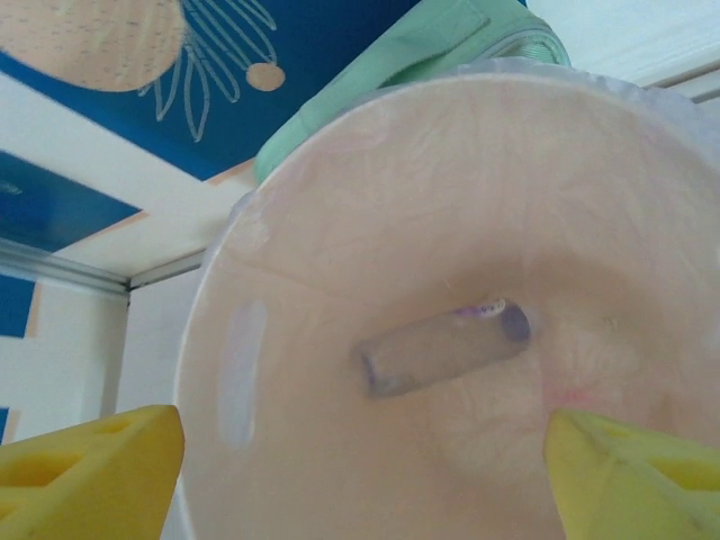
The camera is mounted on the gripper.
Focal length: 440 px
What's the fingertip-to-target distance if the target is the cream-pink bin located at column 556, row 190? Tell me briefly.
About 0.21 m straight-line.
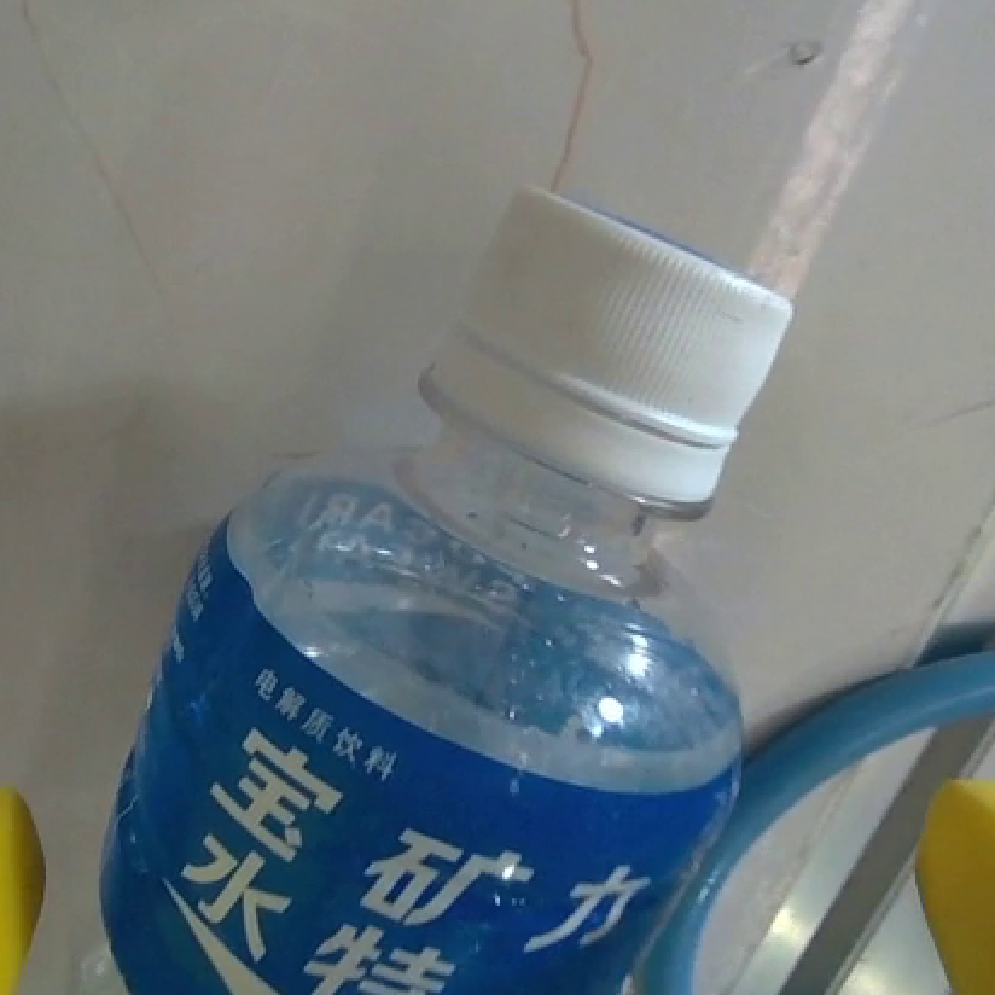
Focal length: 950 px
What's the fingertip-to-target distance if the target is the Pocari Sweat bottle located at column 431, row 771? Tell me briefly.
About 0.02 m straight-line.
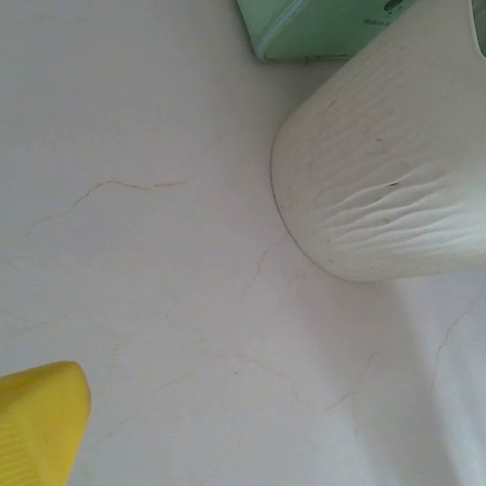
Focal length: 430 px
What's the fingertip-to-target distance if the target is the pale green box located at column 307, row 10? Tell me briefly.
About 0.38 m straight-line.
